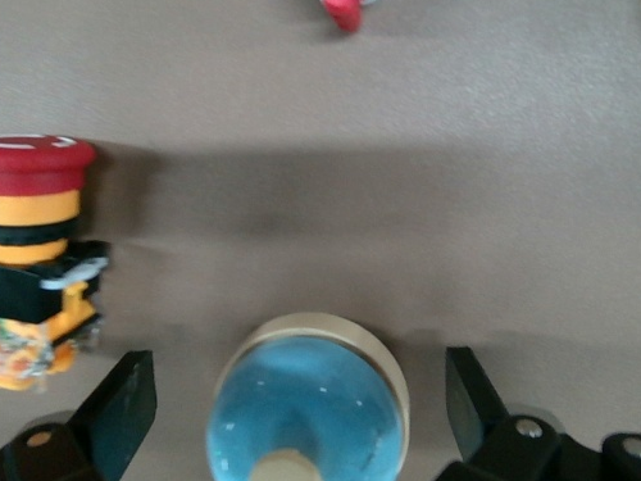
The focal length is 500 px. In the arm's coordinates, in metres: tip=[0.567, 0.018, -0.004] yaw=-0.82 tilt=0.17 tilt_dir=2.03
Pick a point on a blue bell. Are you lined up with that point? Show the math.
Blue bell: at (307, 408)
Spot straight below the gripper: (299, 358)
Offset right in the image ≈ 0.008 m
Offset up in the image ≈ -0.002 m
Image right, in the arm's axes = (cos(yaw), sin(yaw)) = (cos(-0.82), sin(-0.82)) = (0.682, -0.731)
Image up, in the arm's axes = (-sin(yaw), cos(yaw)) = (0.731, 0.682)
Move = offset right * image right + offset up * image up = 0.008 * (0.682, -0.731) + (-0.002) * (0.731, 0.682) = (0.004, -0.007) m
Goal = tip + move = (0.567, 0.018) + (0.004, -0.007) = (0.571, 0.011) m
Distance to move = sqrt(0.004^2 + (-0.007)^2) = 0.008 m
Lined up (within 0.02 m)? 0.008 < 0.02, so yes
